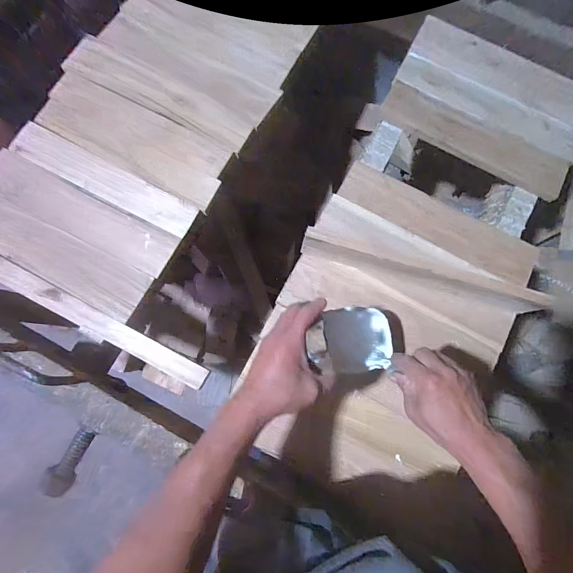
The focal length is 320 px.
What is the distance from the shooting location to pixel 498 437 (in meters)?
0.355

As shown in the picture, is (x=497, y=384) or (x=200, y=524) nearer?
(x=200, y=524)

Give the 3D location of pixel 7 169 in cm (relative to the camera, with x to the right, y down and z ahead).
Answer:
(-56.1, -23.5, 64.5)

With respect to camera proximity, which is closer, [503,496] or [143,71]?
[503,496]

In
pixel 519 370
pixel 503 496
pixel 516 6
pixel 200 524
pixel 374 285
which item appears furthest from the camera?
pixel 519 370

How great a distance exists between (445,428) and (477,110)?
0.653m

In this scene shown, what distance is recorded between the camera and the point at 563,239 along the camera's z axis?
3.366ft

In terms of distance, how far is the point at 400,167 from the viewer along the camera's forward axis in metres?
1.173

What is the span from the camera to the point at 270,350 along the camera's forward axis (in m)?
0.374

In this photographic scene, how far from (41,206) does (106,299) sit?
23.9 centimetres

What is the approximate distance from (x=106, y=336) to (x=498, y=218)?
0.807m

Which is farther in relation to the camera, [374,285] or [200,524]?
[374,285]

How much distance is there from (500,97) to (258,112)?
50.6 centimetres

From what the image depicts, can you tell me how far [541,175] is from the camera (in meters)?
0.671

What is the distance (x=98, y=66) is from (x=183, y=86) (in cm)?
19.0

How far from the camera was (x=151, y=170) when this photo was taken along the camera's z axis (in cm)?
64.8

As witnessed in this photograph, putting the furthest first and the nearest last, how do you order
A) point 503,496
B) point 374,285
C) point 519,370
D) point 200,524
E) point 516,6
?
1. point 519,370
2. point 516,6
3. point 374,285
4. point 503,496
5. point 200,524

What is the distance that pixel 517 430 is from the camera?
104.8 centimetres

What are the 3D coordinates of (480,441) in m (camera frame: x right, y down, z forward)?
(0.210, 0.167, 0.346)

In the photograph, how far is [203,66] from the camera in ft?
2.285

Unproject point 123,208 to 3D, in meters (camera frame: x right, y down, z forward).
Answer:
(-0.314, -0.150, 0.617)

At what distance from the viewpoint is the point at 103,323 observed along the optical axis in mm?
572

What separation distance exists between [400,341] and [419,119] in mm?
473
